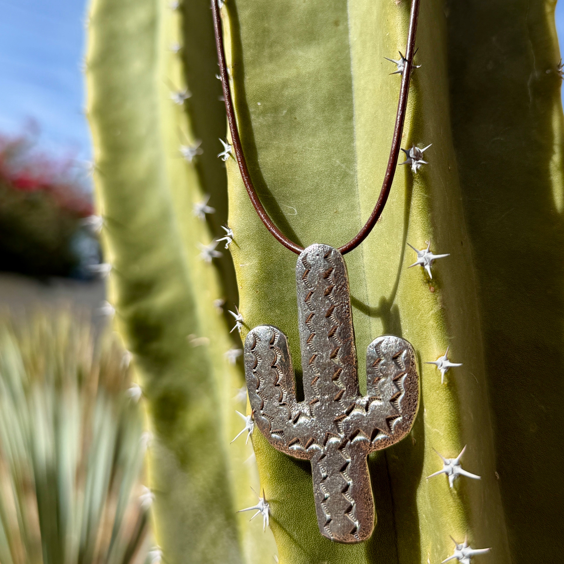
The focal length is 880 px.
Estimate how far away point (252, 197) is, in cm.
17.6
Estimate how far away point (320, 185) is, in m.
0.18
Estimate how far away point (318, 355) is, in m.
0.17
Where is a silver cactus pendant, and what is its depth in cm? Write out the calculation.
Pixel: (332, 396)
Opposite edges: (310, 247), (352, 542)
Size in the image = sqrt((352 - 310)^2 + (542 - 247)^2) = 298 px
Real size ≈ 5.6 cm
Distance = focal length * real size / size in the image = 880 * 5.6 / 298 = 16.5 cm
